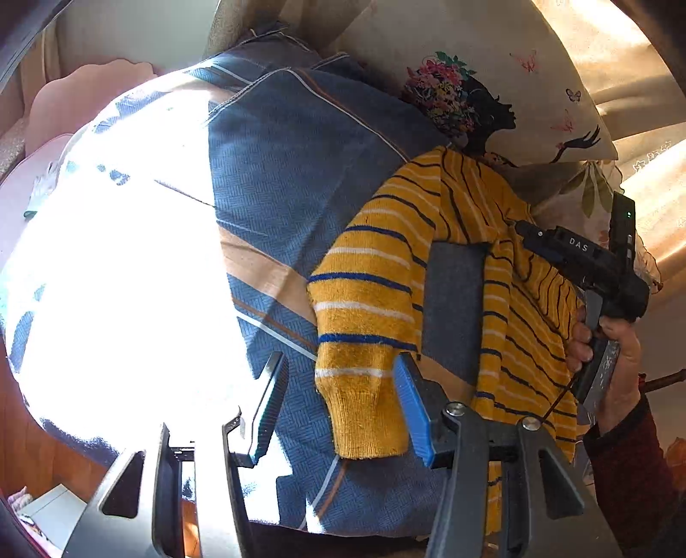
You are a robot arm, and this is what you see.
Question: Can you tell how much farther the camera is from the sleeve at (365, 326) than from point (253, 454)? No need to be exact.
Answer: 9 centimeters.

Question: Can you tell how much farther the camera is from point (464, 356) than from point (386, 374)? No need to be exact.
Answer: 7 centimeters.

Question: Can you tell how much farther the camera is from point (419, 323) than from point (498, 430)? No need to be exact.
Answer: 13 centimeters.

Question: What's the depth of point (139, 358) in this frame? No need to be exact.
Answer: 11 centimeters.

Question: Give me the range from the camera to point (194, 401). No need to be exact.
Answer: 12 centimeters.

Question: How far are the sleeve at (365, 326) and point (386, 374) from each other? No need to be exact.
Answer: 3 centimeters.

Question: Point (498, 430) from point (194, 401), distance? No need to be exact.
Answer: 14 centimeters.

